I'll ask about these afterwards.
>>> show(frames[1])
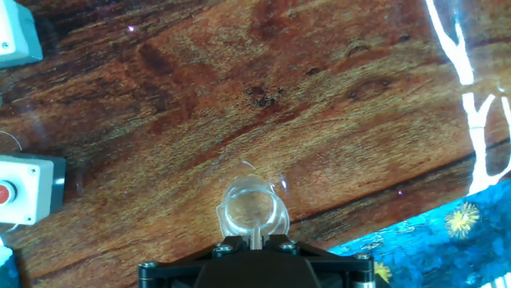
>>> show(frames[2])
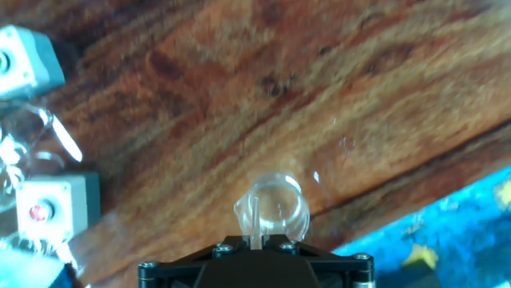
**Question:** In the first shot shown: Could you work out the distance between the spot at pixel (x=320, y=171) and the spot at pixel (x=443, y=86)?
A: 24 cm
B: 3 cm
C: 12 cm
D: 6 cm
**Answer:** A

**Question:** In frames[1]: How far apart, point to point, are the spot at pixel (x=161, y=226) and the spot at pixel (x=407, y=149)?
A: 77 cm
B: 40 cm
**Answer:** B

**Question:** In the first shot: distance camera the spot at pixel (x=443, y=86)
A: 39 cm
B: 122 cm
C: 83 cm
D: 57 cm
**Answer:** D

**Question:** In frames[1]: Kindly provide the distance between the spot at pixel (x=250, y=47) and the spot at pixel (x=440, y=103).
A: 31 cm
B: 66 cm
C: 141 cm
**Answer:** A

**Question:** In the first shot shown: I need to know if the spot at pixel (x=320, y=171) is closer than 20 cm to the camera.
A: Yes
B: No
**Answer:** B

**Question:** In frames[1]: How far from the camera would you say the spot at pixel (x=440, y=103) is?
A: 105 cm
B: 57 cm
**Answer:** B

